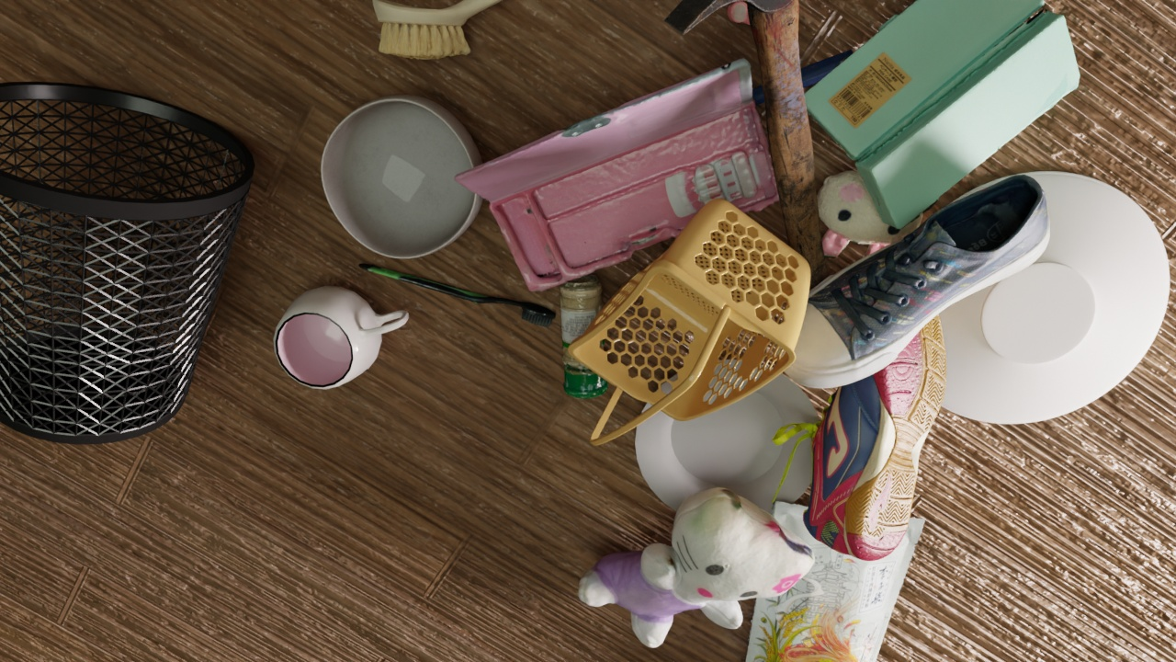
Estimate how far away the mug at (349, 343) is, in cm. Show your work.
Edge pixels: (363, 298), (295, 381)
Actual span ≈ 9.8 cm
Span in pixels = √((363 − 295)² + (381 − 298)²) = 107 px
Focal length ≈ 840 px
Distance from the camera = focal length × actual span / span in pixels = 840 × 9.8 / 107 = 76.9 cm
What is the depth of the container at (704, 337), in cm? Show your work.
Edge pixels: (786, 243), (590, 442)
Actual span ≈ 21.9 cm
Span in pixels = √((786 − 590)² + (442 − 243)²) = 279 px
Distance from the camera = focal length × actual span / span in pixels = 840 × 21.9 / 279 = 65.9 cm
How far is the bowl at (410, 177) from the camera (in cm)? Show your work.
Edge pixels: (401, 96), (401, 259)
Actual span ≈ 13.8 cm
Span in pixels = 259 − 96 = 163 px
Distance from the camera = focal length × actual span / span in pixels = 840 × 13.8 / 163 = 71.1 cm
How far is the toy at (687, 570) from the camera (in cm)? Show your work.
Edge pixels: (578, 594), (813, 558)
Actual span ≈ 22.3 cm
Span in pixels = √((813 − 578)² + (594 − 558)²) = 238 px
Distance from the camera = focal length × actual span / span in pixels = 840 × 22.3 / 238 = 78.7 cm
